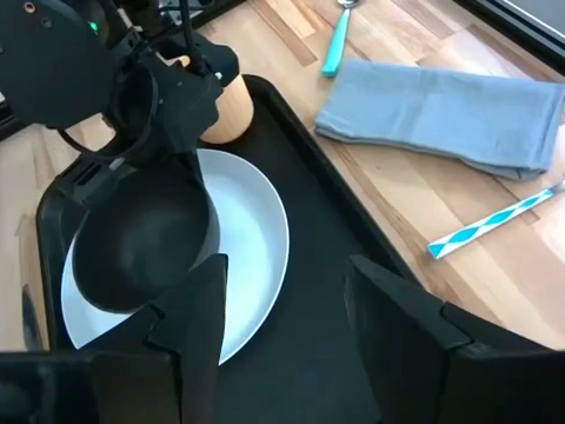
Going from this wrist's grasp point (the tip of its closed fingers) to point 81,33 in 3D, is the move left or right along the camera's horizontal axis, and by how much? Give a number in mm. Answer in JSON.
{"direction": "left", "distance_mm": 107}

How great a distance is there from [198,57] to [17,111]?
0.457ft

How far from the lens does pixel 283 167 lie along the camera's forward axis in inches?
17.74

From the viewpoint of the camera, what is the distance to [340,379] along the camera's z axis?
1.093ft

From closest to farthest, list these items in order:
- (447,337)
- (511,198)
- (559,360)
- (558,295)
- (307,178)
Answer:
(559,360), (447,337), (558,295), (511,198), (307,178)

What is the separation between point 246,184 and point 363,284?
0.355 metres

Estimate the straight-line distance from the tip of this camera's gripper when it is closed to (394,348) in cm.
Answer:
3.9

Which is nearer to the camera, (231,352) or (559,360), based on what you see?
(559,360)

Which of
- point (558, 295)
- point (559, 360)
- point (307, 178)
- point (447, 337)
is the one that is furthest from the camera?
point (307, 178)

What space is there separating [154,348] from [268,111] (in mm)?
461

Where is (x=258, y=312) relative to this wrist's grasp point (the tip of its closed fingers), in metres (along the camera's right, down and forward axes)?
(-0.026, 0.077, 0.253)

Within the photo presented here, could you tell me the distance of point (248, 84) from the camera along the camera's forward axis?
1.669 feet

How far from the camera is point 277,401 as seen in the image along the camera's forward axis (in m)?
0.337

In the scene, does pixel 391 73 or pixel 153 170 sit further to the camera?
pixel 391 73

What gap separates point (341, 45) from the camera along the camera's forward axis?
511 millimetres

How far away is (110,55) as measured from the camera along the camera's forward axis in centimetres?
20.3

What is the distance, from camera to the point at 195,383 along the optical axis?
7.3cm

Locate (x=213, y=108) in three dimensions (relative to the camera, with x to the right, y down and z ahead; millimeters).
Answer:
(-53, -78, 290)

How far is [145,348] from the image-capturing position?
59 millimetres

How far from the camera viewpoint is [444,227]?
1.233 ft

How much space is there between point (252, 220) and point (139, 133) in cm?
17.2

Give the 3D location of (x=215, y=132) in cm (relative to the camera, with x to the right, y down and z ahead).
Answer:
(-8.1, -9.6, 46.1)

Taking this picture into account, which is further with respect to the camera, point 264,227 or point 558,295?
point 264,227

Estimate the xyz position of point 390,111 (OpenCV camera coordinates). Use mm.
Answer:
(120, -113, 437)

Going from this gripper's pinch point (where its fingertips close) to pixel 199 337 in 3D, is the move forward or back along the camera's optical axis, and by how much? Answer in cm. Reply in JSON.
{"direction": "back", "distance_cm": 3.5}

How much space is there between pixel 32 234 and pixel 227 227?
289mm
